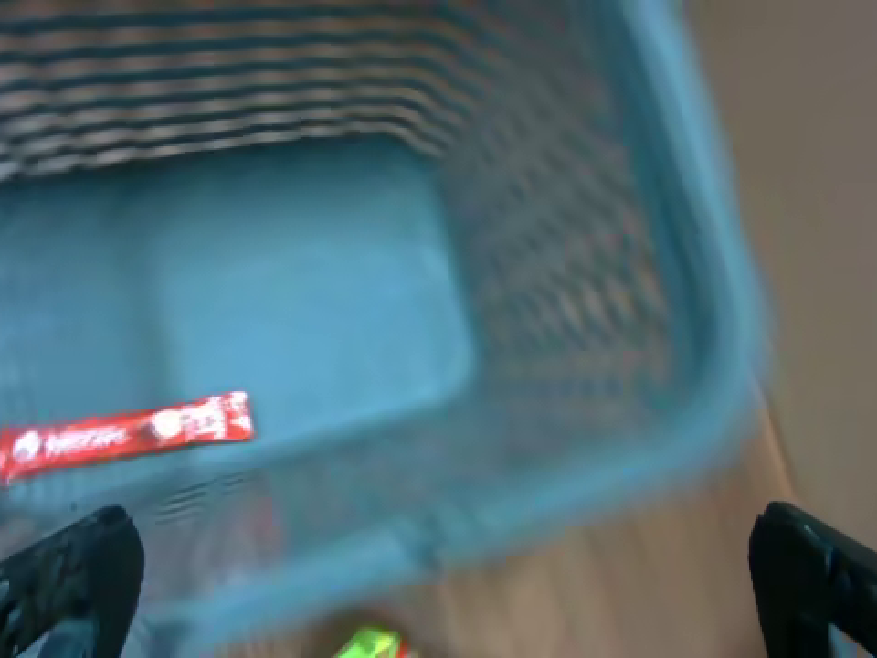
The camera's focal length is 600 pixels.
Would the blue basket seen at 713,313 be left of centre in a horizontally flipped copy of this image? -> yes
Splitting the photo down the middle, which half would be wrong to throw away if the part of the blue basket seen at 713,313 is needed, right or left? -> right
